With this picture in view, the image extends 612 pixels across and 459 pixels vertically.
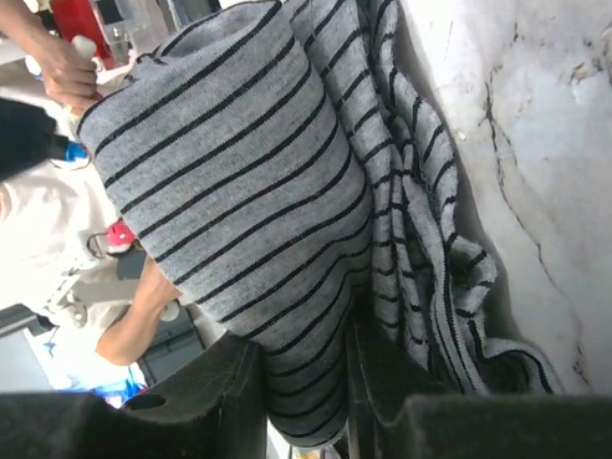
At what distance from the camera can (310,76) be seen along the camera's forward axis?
0.09 metres

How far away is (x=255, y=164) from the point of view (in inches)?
3.66

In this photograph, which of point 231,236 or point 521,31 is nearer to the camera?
point 521,31

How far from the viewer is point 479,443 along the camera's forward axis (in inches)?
1.21

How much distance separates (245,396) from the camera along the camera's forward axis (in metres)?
0.07

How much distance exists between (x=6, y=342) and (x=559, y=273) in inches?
101.57

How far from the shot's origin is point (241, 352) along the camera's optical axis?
0.10 m

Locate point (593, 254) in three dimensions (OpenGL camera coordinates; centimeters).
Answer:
(3.9, -0.3, -6.4)

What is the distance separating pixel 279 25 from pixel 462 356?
0.07 meters

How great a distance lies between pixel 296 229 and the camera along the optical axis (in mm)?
98

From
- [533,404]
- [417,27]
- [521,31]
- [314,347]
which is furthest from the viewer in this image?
[314,347]

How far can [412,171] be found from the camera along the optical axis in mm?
90

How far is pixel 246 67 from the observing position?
8.9 centimetres

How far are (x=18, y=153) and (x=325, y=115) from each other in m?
0.09

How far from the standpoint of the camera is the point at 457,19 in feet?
0.24

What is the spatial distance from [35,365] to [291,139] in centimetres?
250.1

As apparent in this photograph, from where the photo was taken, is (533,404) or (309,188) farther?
(309,188)

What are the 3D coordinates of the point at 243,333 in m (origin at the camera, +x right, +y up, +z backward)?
(-0.013, -0.022, -0.104)

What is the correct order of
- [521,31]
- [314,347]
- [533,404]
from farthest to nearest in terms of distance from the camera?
[314,347], [521,31], [533,404]

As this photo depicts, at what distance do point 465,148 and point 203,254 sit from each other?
0.05 m

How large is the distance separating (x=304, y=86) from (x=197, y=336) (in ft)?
7.42

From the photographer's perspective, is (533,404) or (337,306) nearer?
(533,404)

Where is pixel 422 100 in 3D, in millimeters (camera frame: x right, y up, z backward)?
(21, 23, -86)
